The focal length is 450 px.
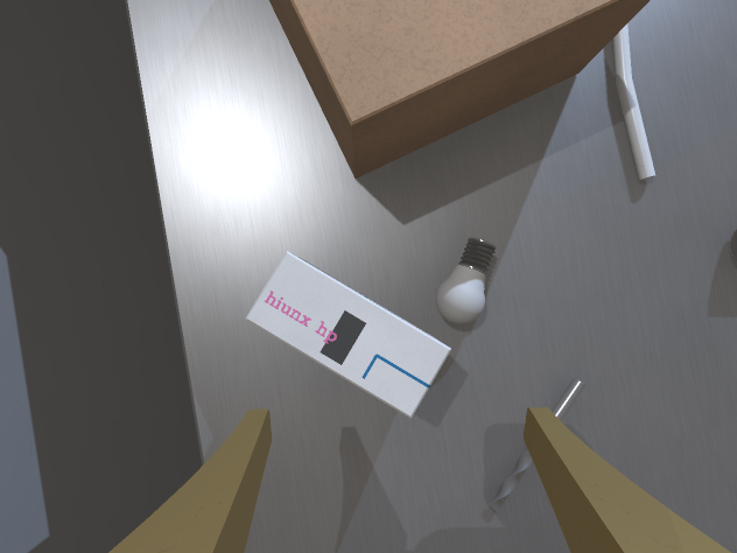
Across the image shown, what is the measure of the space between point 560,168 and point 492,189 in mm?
35

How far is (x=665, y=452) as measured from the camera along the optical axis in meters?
0.218

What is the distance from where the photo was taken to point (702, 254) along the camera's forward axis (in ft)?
0.727

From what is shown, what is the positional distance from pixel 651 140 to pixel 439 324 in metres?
0.140

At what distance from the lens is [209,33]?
22.3 centimetres

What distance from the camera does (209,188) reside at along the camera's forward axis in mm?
220

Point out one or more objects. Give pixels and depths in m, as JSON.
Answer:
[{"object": "box", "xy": [349, 334], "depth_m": 0.164}, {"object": "bulb", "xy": [465, 284], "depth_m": 0.200}]

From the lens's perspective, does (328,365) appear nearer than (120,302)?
Yes

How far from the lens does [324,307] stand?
0.164 meters

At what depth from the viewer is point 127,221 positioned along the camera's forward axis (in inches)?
24.04

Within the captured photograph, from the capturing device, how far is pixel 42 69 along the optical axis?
1.591 feet

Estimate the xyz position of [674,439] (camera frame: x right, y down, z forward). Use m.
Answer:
(0.148, 0.079, 0.218)

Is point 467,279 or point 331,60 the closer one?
point 331,60

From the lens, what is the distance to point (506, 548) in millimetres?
216

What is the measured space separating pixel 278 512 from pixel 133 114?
0.671 metres

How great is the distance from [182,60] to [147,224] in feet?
1.655

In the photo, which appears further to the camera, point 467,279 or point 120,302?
point 120,302

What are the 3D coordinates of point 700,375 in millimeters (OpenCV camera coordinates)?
(161, 48, 219)
